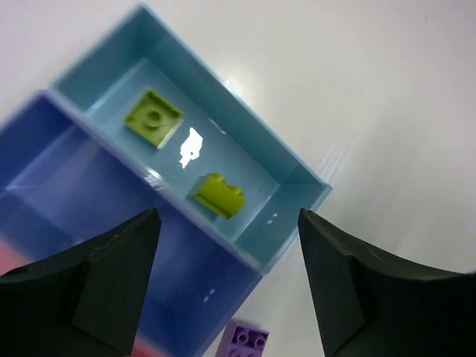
Answer right or left: which side of the yellow-green lego at (154,118) is the gripper on in the image? Answer: right
is the light blue bin at (220,137) close enough for the fingertips if they can only reach 19 cm? (yes/no) Answer: yes
